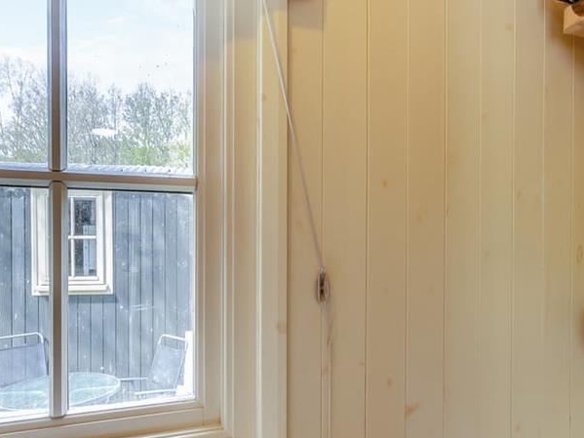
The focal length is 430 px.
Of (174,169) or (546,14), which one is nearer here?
(174,169)

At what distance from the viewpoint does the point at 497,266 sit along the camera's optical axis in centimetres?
92

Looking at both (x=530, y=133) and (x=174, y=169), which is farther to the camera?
(x=530, y=133)

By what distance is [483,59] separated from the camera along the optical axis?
0.95 m

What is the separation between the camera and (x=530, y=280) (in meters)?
0.95

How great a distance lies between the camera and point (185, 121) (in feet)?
2.67

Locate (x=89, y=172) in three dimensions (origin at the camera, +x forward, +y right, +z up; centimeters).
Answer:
(74, -34, 7)

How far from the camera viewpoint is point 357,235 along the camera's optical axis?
0.82 m

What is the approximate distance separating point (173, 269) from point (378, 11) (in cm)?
63

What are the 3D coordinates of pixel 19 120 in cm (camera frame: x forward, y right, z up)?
(72, -44, 15)

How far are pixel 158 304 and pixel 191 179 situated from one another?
232mm

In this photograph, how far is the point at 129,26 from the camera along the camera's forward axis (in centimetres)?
80

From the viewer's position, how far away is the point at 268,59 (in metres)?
0.79

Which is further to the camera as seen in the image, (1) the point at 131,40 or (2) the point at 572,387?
(2) the point at 572,387

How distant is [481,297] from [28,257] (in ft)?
2.82

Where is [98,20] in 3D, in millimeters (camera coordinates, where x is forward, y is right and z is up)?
(790, -329, 333)

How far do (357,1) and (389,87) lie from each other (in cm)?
17

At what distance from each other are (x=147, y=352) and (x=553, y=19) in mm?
1148

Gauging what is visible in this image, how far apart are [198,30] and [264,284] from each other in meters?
0.47

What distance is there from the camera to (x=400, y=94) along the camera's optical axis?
2.86ft

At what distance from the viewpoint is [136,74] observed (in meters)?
0.80
